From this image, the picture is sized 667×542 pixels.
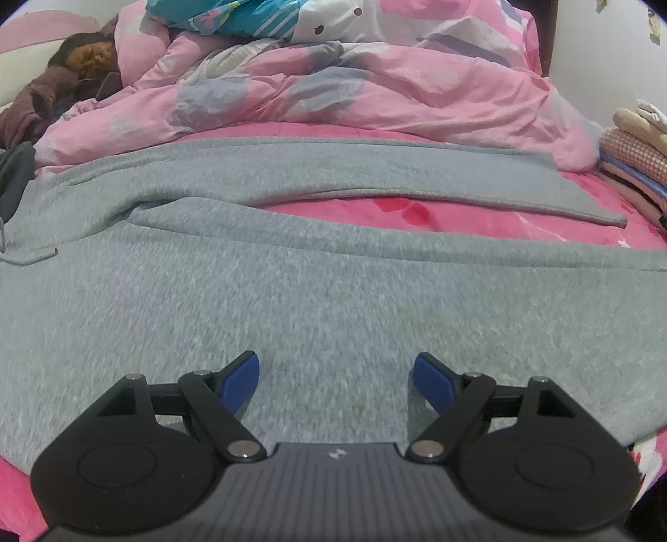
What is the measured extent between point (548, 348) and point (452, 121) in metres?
0.469

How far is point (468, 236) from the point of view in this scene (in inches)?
9.75

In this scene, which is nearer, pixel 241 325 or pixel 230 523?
pixel 230 523

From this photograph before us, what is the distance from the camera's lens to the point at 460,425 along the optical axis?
7.1 cm

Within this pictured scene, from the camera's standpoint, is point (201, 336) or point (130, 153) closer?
point (201, 336)

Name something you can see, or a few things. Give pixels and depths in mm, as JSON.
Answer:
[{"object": "rumpled pink duvet", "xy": [333, 91], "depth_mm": 518}]

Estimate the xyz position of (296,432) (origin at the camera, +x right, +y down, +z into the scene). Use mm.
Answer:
(-18, 66, 130)

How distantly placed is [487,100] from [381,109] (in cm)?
23.9

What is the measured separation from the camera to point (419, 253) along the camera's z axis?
0.231 metres

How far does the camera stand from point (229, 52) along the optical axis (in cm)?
52.3

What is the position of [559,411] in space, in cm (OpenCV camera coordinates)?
(6.5, 3.7, 6.9)

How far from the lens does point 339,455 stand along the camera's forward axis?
58 mm

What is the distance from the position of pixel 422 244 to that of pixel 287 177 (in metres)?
0.165

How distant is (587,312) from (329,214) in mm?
247

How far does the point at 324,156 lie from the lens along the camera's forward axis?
384 millimetres

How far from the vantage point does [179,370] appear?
147 mm

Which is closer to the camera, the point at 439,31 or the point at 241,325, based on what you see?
the point at 241,325

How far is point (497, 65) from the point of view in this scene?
1.622ft
